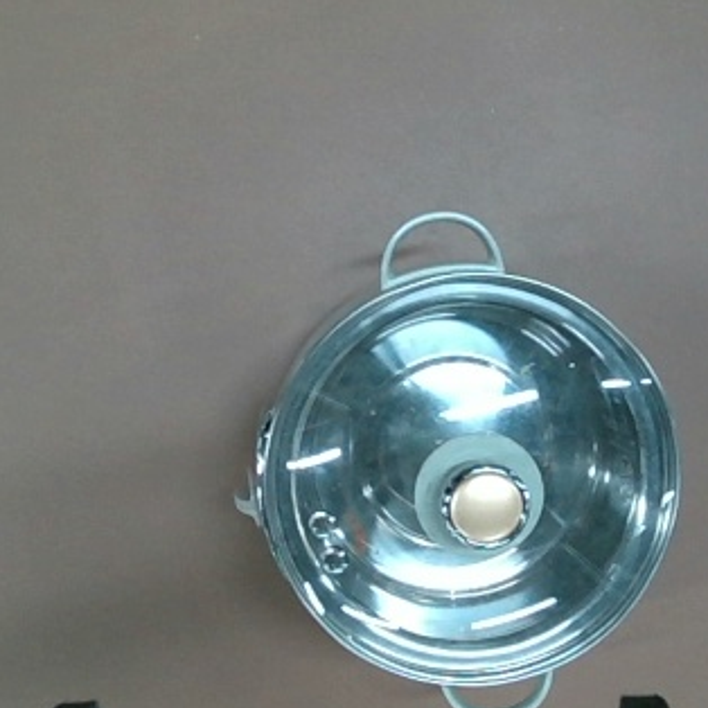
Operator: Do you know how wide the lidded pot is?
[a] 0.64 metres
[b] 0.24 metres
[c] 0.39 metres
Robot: [b]
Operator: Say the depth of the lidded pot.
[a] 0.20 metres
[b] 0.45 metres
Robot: [b]
